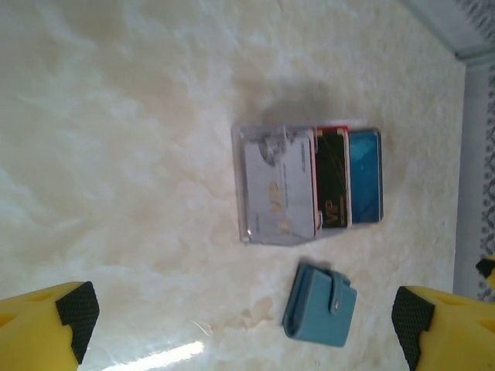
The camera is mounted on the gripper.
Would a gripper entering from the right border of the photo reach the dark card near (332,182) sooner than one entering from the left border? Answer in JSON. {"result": "yes"}
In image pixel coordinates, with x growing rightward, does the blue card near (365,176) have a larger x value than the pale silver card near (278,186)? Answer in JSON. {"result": "yes"}
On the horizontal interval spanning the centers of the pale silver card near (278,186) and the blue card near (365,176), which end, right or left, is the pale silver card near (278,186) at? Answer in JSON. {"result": "left"}
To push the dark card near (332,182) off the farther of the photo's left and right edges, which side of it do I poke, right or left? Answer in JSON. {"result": "right"}
